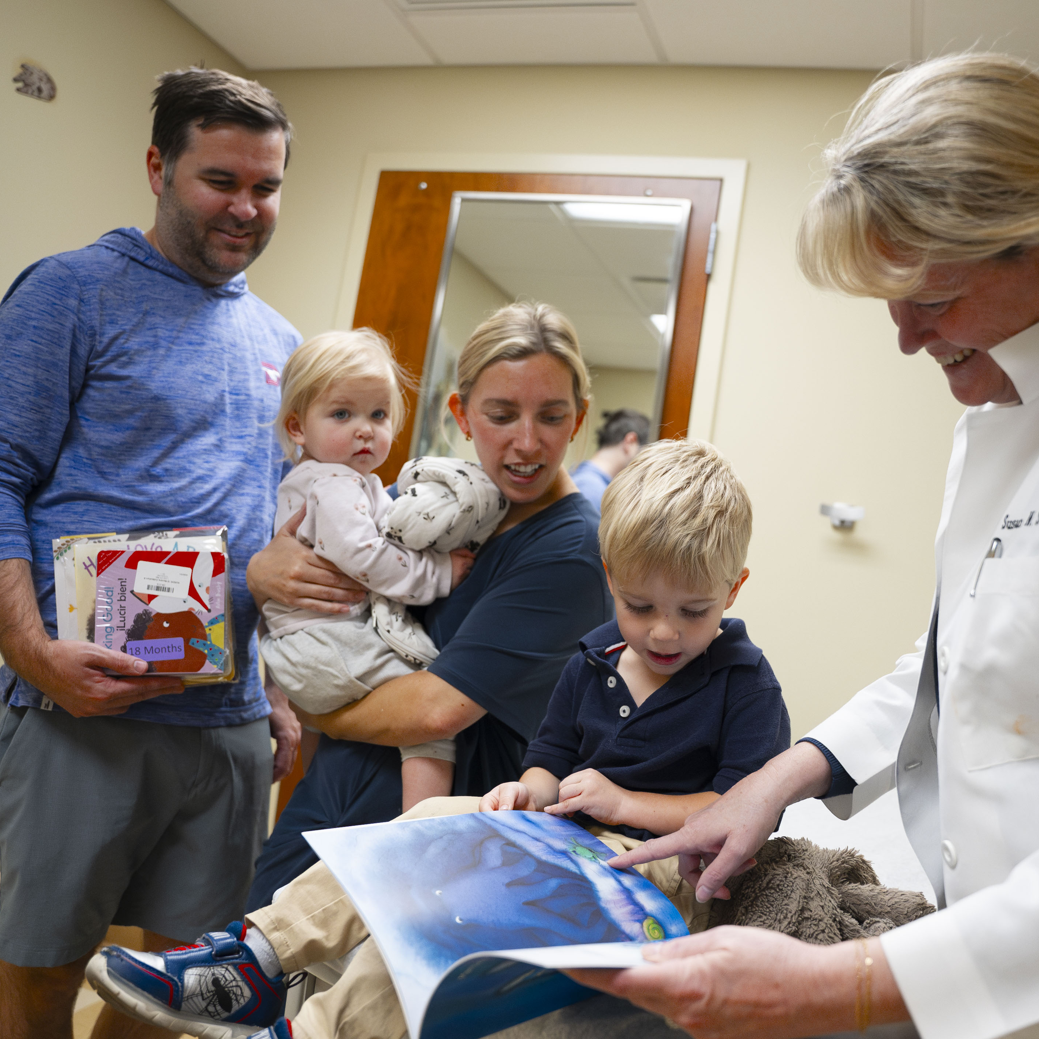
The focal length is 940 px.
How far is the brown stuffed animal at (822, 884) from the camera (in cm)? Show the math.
Edges: (731, 878), (934, 911)
True size ≈ 22.6 cm
Size in pixels = sqrt((934 - 731)^2 + (911 - 878)^2) = 206 px
Distance = focal length * true size / size in pixels = 940 * 22.6 / 206 = 103.1 cm
